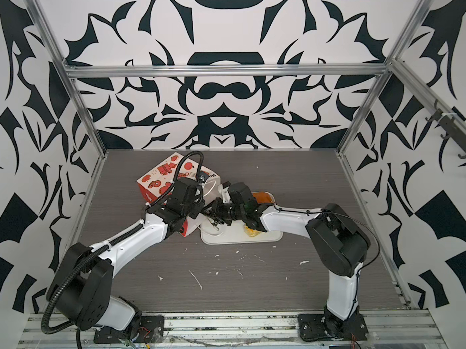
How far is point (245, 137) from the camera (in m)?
1.227
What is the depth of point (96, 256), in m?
0.455
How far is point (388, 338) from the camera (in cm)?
73.4
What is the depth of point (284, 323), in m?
0.767
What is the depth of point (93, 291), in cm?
42.4
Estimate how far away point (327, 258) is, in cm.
53.1
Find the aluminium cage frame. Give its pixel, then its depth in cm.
(386, 68), 93.4 cm
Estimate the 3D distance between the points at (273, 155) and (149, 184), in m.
0.632
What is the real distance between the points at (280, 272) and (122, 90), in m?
0.921
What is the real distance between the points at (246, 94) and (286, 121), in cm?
24.9
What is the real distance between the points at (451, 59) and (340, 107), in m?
0.404
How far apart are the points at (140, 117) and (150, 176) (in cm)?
31.0
